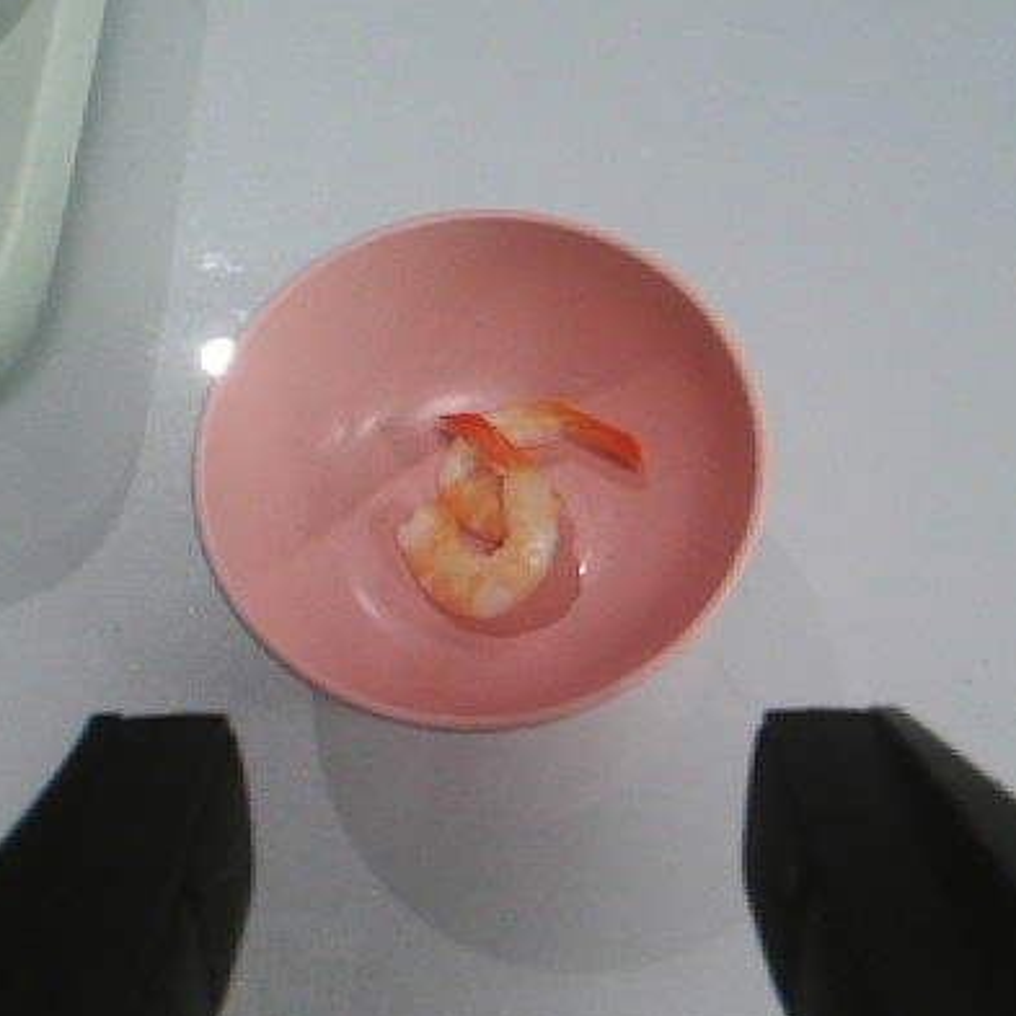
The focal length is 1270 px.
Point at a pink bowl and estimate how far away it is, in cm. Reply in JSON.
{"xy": [438, 314], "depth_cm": 34.0}
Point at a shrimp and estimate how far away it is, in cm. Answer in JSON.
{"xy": [471, 582], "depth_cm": 33.0}
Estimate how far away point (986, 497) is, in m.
0.352
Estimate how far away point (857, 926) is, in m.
0.083
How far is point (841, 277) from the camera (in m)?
0.385
